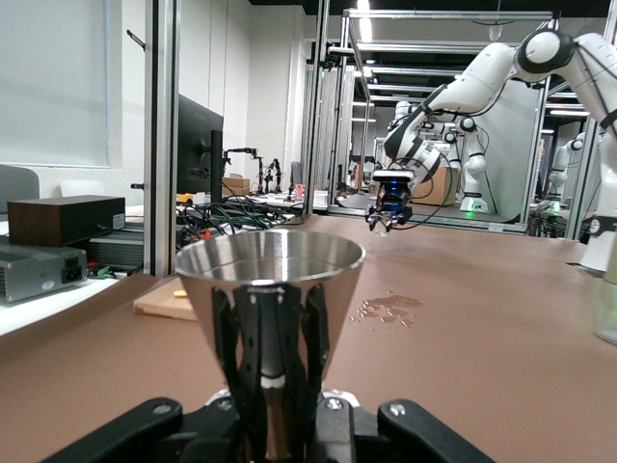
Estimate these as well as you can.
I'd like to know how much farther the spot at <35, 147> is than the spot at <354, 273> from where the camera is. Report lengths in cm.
226.9
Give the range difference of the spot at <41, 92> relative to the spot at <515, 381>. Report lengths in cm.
198.8
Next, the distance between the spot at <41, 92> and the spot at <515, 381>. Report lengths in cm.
299.5
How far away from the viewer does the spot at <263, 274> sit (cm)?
12.0
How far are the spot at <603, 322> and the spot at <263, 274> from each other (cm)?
61.2
